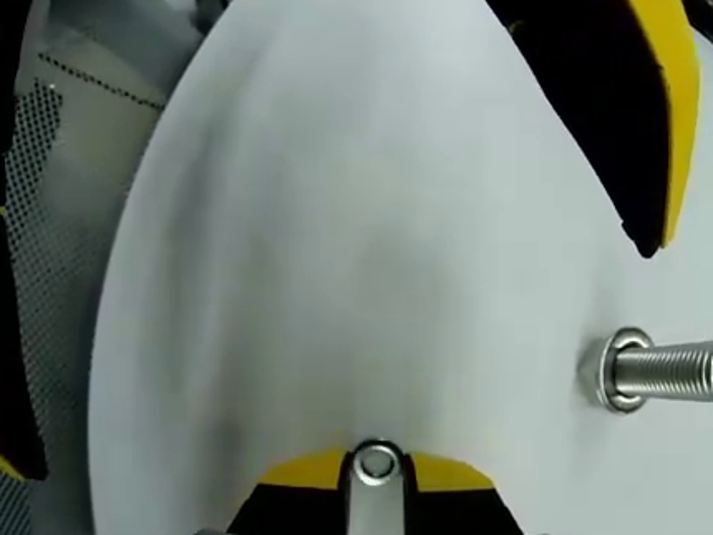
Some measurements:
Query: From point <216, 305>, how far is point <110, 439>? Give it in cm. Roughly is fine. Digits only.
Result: 8
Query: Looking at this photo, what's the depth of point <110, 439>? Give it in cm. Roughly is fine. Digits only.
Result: 12
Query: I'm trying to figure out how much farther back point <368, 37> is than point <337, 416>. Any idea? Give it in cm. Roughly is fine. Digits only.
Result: 5
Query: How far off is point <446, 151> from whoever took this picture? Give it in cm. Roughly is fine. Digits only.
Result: 15
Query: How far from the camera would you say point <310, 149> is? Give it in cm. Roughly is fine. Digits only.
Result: 15
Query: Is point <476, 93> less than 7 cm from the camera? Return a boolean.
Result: False
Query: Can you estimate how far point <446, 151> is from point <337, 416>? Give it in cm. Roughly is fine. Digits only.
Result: 12
